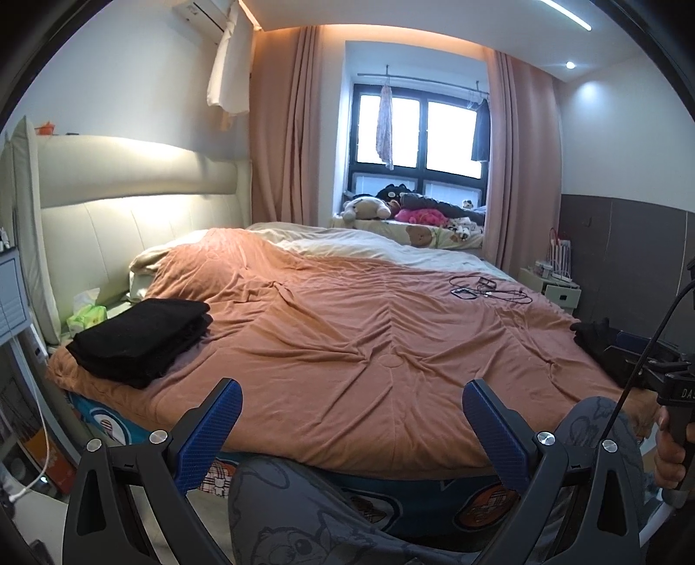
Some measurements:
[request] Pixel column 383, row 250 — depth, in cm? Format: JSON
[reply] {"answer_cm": 133}
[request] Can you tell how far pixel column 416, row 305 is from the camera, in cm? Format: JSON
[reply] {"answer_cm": 83}
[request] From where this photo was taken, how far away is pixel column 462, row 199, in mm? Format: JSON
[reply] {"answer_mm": 2489}
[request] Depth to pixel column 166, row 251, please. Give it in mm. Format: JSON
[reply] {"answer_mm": 751}
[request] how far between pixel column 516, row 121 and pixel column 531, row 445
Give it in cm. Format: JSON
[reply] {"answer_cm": 218}
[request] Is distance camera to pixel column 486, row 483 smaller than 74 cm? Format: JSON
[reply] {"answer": true}
